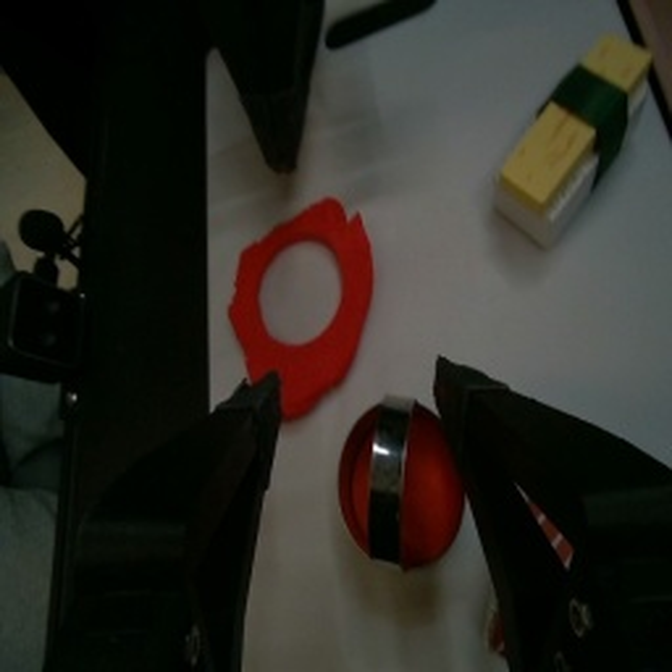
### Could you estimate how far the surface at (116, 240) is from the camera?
The depth is 0.306 m.

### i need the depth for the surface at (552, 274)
Depth: 0.215 m.

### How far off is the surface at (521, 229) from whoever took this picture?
Estimated at 0.223 m.

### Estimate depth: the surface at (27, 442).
The depth is 0.549 m.

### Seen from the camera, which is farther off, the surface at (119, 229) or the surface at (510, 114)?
The surface at (119, 229) is the farther one.

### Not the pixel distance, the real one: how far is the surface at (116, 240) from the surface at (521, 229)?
roughly 0.278 m

